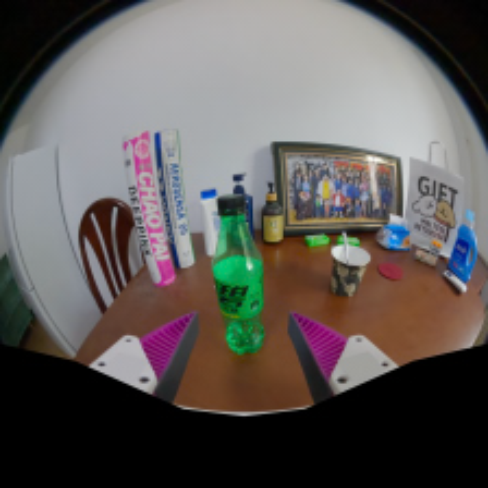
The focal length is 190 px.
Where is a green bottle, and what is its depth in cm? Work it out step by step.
Position in the image: (236, 262)
Edges: (214, 278), (263, 269)
Apparent size = sqrt((263 - 214)**2 + (278 - 269)**2) = 50 px
True size ~ 6.0 cm
Depth = focal length * true size / apparent size = 190 * 6.0 / 50 = 22.8 cm
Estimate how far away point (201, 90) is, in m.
0.567
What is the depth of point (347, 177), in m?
0.641
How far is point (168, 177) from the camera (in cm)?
43.9
